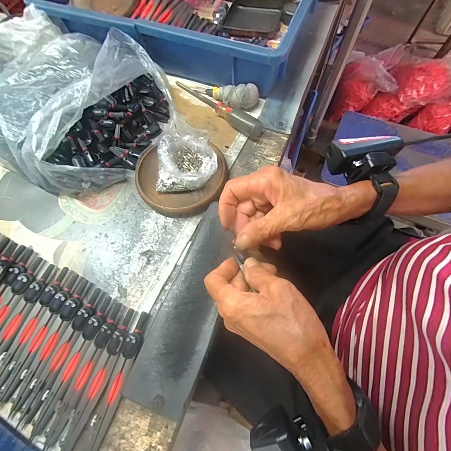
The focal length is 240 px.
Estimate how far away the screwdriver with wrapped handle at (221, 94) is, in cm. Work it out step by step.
Edges: (190, 89), (256, 85)
Physical size ≈ 10.0 cm
Size in pixels = √((256 - 190)² + (89 - 85)²) = 66 px
Depth = focal length · physical size / size in pixels = 240 · 10.0 / 66 = 36.4 cm
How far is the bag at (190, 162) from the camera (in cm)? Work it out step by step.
Edges: (158, 162), (217, 162)
Physical size ≈ 7.5 cm
Size in pixels = 217 - 158 = 59 px
Depth = focal length · physical size / size in pixels = 240 · 7.5 / 59 = 30.5 cm
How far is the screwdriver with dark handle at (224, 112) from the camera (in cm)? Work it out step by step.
Edges: (177, 81), (260, 135)
Physical size ≈ 14.4 cm
Size in pixels = √((260 - 177)² + (135 - 81)²) = 99 px
Depth = focal length · physical size / size in pixels = 240 · 14.4 / 99 = 34.9 cm
